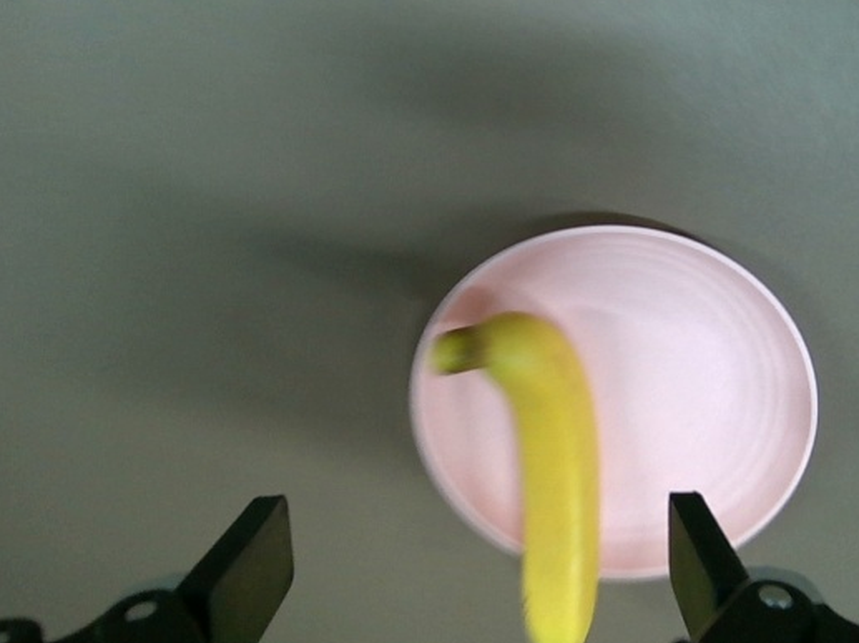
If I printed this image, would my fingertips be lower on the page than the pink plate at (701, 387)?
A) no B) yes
B) yes
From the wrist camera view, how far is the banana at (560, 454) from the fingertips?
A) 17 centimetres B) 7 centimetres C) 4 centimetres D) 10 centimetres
A) 17 centimetres
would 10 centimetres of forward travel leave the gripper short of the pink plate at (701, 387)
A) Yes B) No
A) Yes
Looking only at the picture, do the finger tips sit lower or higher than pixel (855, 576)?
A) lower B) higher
B) higher
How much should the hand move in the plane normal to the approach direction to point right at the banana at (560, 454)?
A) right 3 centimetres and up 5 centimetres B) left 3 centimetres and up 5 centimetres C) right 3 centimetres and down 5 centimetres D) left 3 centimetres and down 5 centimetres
C) right 3 centimetres and down 5 centimetres
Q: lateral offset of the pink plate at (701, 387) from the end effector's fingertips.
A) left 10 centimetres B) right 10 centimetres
B) right 10 centimetres
